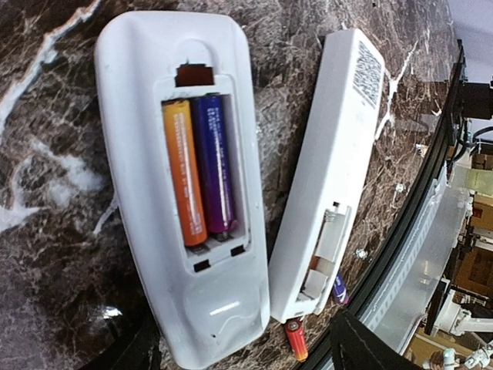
Distance of the orange-red battery at (293, 327) from the lens, in centimetres?
In camera coordinates, the orange-red battery at (293, 327) has a depth of 14.2 centimetres.
Roughly how long would you say the orange battery at (179, 132) is, in centimetres?
In the real world, the longest dimension of the orange battery at (179, 132) is about 4.1 centimetres.
